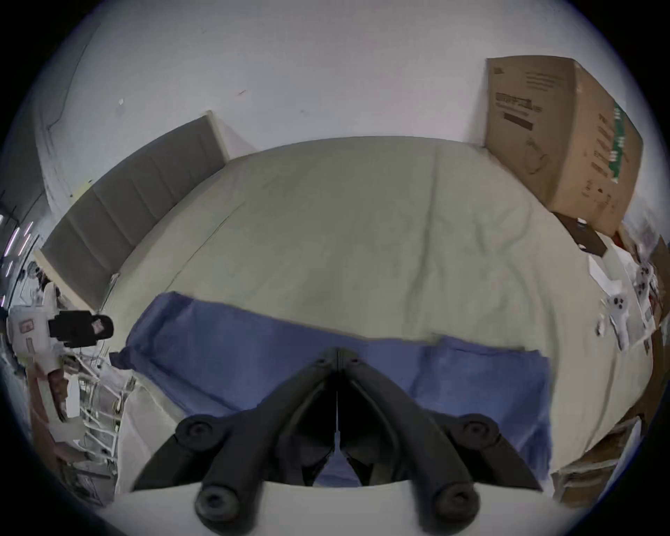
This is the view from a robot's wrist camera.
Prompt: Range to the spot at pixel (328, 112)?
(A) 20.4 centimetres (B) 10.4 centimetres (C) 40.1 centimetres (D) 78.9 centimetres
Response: (D) 78.9 centimetres

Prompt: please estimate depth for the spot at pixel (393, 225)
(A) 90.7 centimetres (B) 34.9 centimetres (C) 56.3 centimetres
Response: (B) 34.9 centimetres

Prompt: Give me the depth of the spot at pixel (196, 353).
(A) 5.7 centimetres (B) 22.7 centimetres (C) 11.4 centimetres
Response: (B) 22.7 centimetres

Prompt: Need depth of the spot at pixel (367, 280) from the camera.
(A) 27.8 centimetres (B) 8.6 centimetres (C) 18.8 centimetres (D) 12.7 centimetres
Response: (A) 27.8 centimetres

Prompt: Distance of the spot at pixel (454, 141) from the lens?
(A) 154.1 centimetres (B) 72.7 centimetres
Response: (B) 72.7 centimetres

